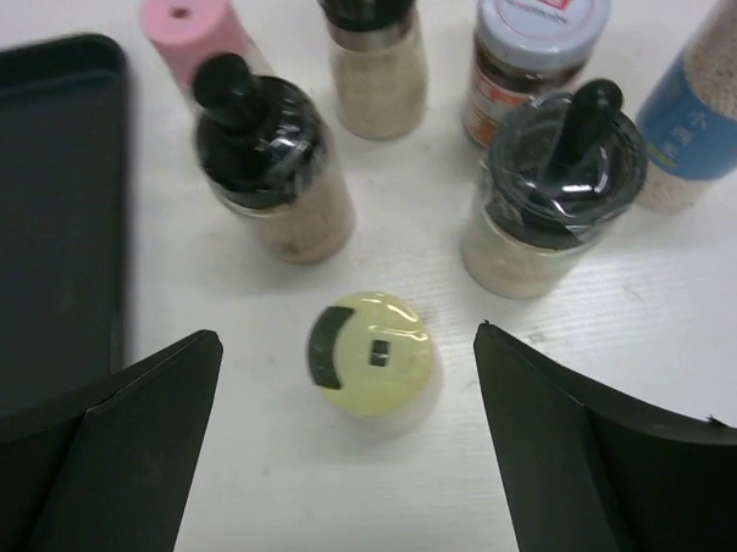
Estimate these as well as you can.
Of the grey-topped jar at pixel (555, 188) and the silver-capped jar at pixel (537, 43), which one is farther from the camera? The silver-capped jar.
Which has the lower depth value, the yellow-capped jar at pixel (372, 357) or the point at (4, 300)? The yellow-capped jar at pixel (372, 357).
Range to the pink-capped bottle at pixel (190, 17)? ~234 mm.
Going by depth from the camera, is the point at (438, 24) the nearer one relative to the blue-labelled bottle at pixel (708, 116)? No.
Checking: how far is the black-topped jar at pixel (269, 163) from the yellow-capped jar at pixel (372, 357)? ~94 mm.
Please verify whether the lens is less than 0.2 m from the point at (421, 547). No.
